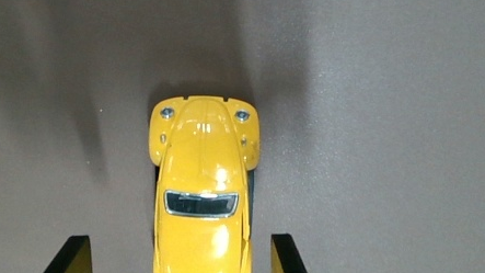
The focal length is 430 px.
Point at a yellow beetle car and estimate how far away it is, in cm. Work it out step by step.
Location: (203, 137)
Opposite edges: (156, 204), (251, 204)
Apparent span = 251 - 156 = 95 px
Real span ≈ 3.7 cm
Distance from the camera = focal length * real span / apparent span = 430 * 3.7 / 95 = 16.7 cm
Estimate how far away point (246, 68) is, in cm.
17.9
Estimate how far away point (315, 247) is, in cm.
20.1
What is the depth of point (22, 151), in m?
0.195
